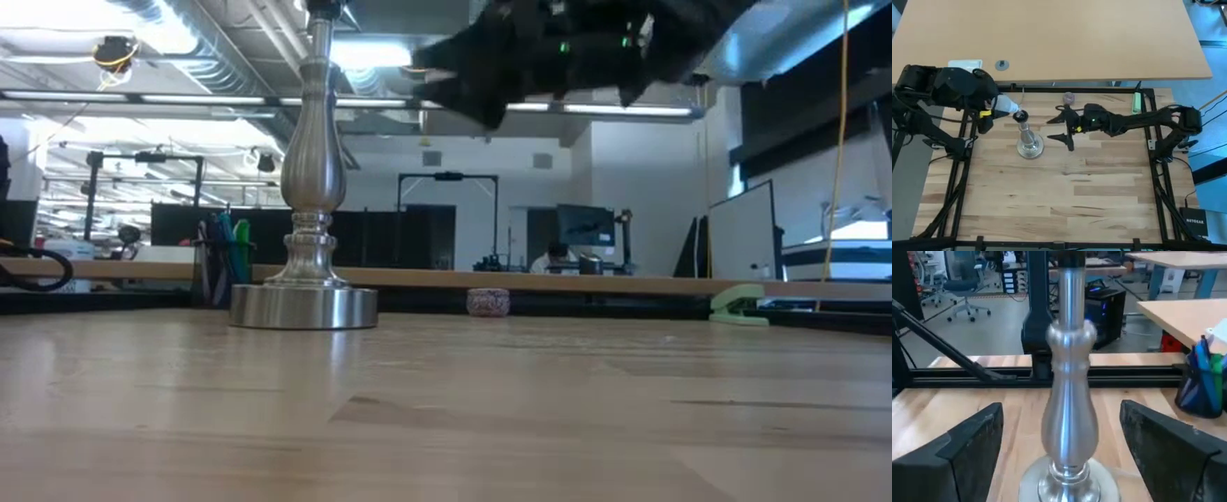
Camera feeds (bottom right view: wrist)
> Is the stem at 1070,390 on the gripper's right or left side? Answer in a sentence.
That's right.
> After going 200 mm forward, am I still short of the stem at 1070,390?
no
